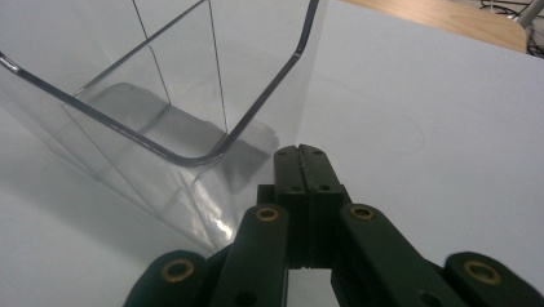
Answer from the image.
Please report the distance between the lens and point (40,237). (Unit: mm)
130 mm
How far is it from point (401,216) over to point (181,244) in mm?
107 mm
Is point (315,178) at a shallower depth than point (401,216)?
yes
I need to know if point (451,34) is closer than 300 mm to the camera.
yes
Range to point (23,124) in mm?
155 mm
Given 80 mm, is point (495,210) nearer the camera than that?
no
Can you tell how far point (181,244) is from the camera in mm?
115 mm
